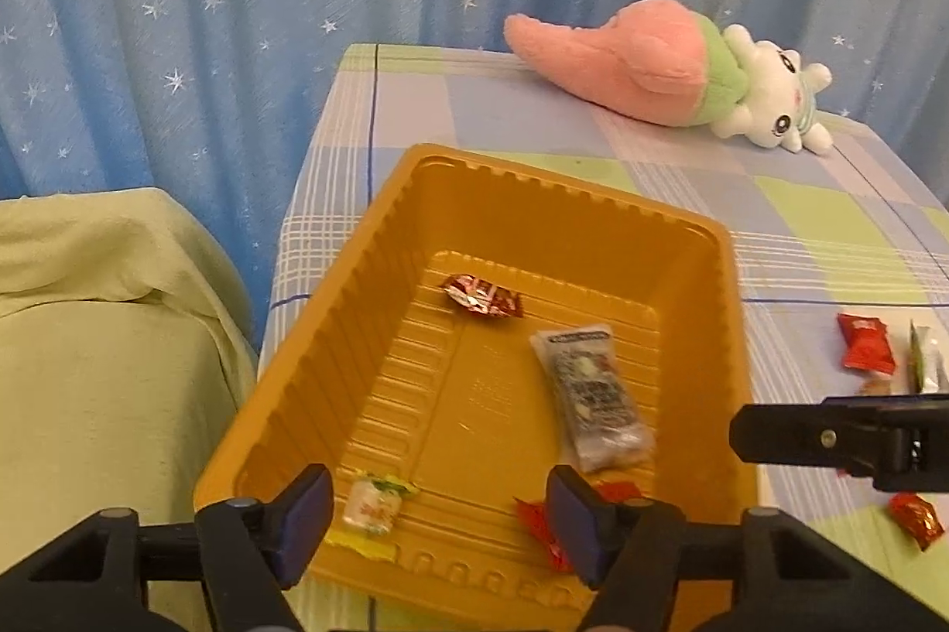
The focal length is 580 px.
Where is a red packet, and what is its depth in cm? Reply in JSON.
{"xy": [866, 342], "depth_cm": 34.1}
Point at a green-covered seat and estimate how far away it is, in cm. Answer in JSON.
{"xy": [15, 342], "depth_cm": 71.2}
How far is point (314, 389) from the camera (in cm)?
25.4
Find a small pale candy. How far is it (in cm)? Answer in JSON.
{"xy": [371, 506], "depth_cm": 25.2}
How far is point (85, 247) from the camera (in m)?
0.708
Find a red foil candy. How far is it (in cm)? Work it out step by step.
Pixel: (483, 297)
Opposite edges: (443, 282), (523, 314)
Size in pixels = sqrt((523 - 443)^2 + (314 - 282)^2) = 86 px
Physical size: about 5.1 cm
Depth = focal length * physical size / size in pixels = 580 * 5.1 / 86 = 34.4 cm
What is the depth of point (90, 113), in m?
0.756
